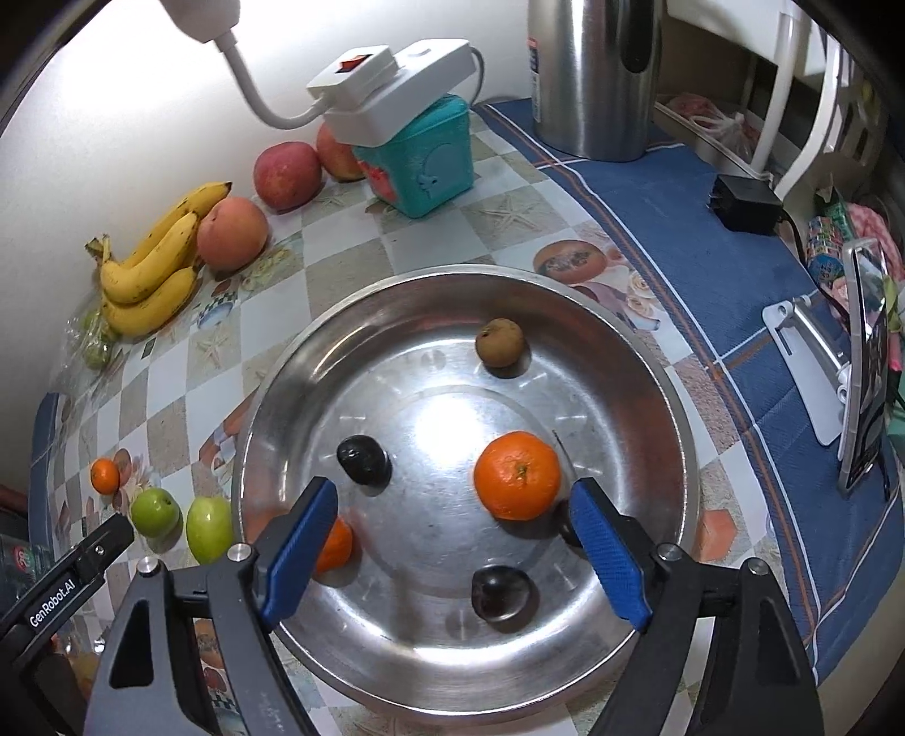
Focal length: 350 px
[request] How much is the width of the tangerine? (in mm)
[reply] 39
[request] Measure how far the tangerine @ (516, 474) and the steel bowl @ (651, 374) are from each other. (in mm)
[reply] 81
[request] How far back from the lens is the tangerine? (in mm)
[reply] 141
